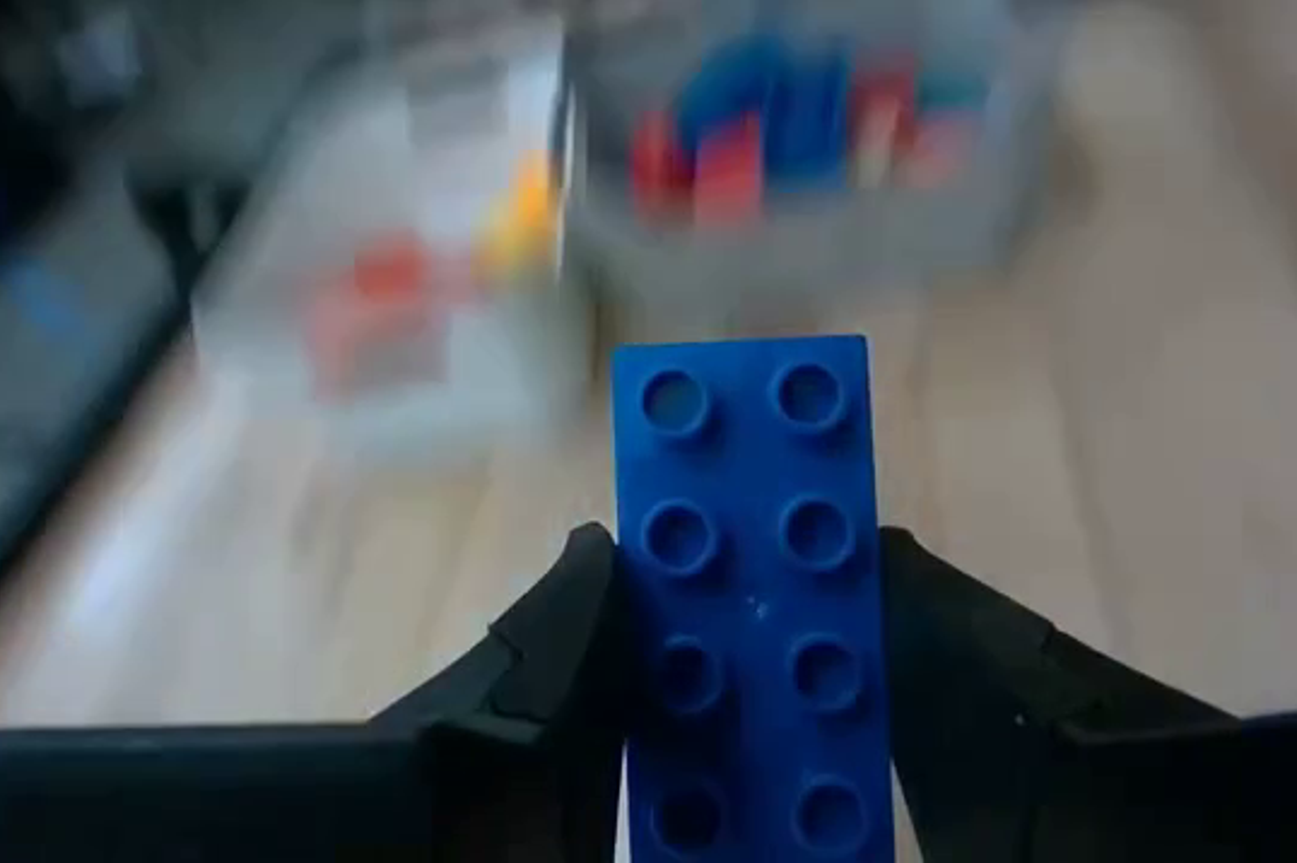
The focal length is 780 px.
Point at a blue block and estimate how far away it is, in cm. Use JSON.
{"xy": [746, 485], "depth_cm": 9.2}
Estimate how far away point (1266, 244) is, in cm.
29.1
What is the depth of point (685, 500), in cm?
9.2
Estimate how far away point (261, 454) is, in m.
0.36
